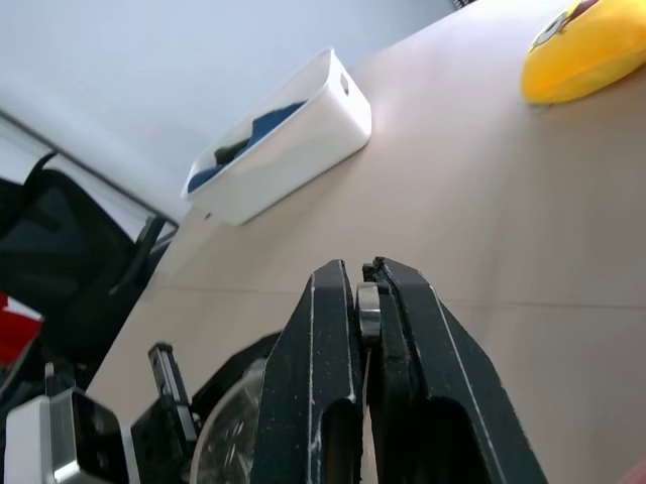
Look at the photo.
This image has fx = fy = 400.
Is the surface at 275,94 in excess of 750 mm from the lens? nope
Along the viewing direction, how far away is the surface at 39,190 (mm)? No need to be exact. The surface at 39,190 appears at a camera distance of 935 mm.
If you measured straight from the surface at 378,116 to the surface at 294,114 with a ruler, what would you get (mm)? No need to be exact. The Euclidean distance from the surface at 378,116 to the surface at 294,114 measures 106 mm.
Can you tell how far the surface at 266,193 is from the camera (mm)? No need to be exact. The scene depth at the surface at 266,193 is 492 mm.
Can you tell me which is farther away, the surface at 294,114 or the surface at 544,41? Of the surface at 294,114 and the surface at 544,41, the more remote from the camera is the surface at 294,114.
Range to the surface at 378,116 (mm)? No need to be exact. The scene depth at the surface at 378,116 is 450 mm.
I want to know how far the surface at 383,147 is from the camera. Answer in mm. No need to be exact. The distance from the camera to the surface at 383,147 is 412 mm.
